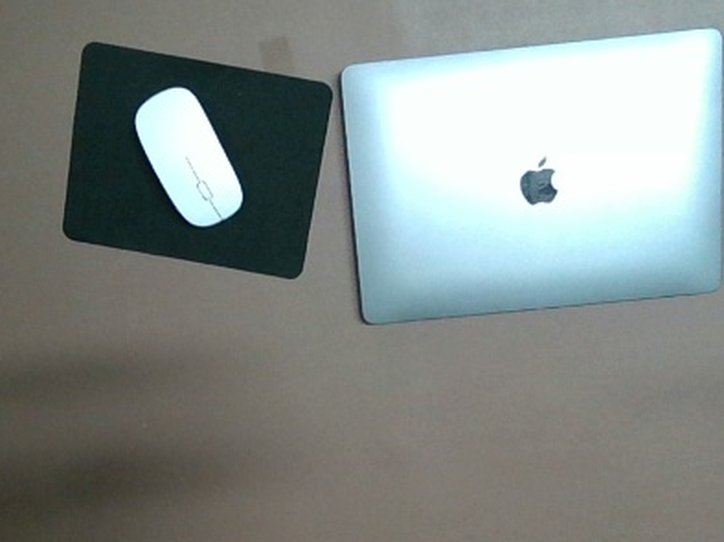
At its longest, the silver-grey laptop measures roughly 11.9 inches.
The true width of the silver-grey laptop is 8.3 inches.
